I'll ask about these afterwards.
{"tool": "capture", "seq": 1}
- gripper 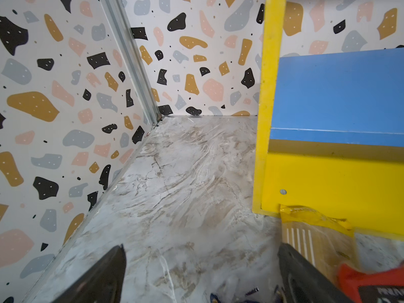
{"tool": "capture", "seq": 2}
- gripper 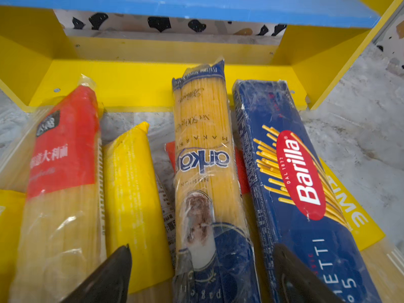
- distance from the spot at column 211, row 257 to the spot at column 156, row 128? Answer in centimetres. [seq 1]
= 35.5
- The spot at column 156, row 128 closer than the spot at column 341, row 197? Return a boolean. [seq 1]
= False
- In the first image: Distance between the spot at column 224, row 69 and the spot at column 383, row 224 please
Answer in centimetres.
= 38.9
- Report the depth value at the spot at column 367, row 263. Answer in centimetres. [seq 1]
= 18.9
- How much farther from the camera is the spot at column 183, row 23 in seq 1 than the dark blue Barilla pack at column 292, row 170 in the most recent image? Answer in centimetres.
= 23.3
